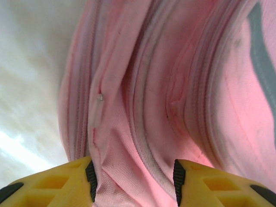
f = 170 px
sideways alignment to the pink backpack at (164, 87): 2.3 cm right
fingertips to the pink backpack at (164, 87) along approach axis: 6.7 cm
